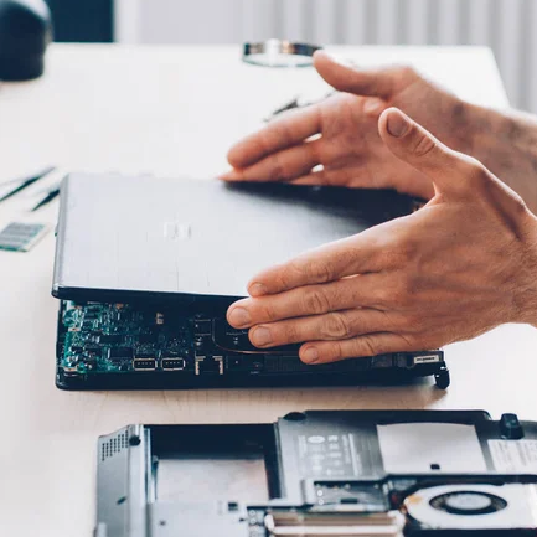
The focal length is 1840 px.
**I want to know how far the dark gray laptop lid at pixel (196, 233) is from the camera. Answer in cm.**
Estimated at 110.4 centimetres.

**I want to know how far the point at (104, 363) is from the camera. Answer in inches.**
41.3 inches, roughly.

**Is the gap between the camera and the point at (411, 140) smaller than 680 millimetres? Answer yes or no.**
No.

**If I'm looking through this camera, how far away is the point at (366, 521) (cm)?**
The depth is 92.0 centimetres.

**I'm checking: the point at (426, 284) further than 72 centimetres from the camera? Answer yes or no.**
Yes.

